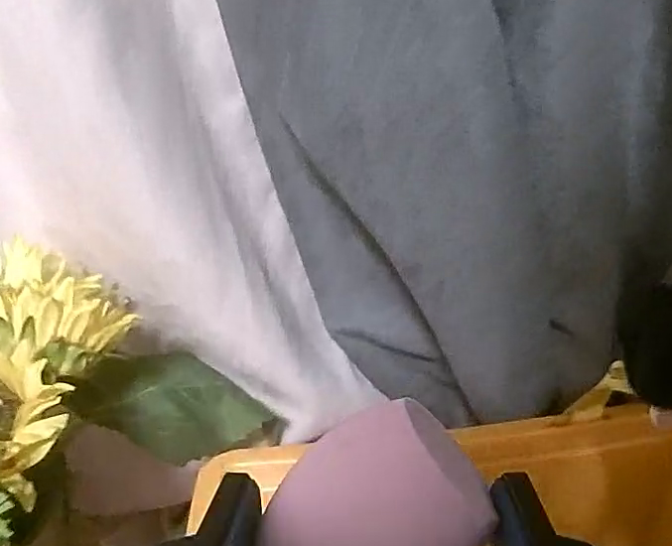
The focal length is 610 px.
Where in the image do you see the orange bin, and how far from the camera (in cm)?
(629, 480), 30.9 cm

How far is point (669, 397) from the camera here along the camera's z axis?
130 millimetres

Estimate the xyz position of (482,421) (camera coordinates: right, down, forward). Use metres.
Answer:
(0.094, 0.094, 0.375)

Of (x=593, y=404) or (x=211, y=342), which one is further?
(x=211, y=342)

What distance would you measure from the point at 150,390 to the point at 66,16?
0.20 m

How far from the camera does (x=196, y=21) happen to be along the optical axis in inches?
13.12

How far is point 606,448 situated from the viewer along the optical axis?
0.30m

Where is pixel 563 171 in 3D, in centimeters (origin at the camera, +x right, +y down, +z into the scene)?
(11.8, -5.5, 30.3)

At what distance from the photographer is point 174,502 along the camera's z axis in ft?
1.35

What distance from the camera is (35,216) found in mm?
316

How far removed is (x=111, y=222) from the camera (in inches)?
11.98

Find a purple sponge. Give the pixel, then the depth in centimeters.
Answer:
(364, 531), 9.8 centimeters

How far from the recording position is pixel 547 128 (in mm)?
292

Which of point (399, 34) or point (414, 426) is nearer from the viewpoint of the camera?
point (414, 426)

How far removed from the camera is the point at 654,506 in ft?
1.03

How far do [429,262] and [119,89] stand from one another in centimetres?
18.4

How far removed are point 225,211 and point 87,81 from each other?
0.358 feet

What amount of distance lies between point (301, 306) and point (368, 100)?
162 millimetres

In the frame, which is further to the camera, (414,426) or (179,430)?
(179,430)
